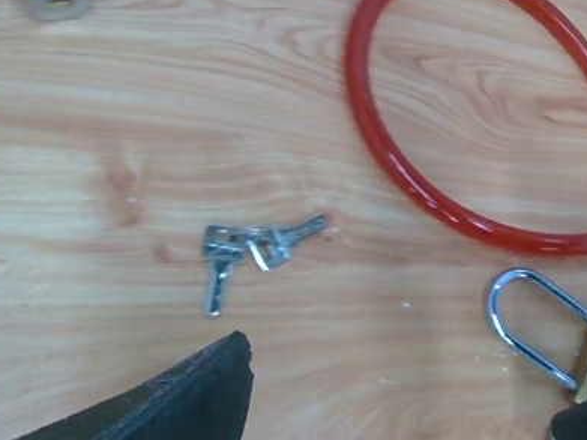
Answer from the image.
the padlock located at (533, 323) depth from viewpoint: 34 cm
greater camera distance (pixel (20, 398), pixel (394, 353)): pixel (394, 353)
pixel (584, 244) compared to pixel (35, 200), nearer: pixel (35, 200)
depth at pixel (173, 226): 30 cm
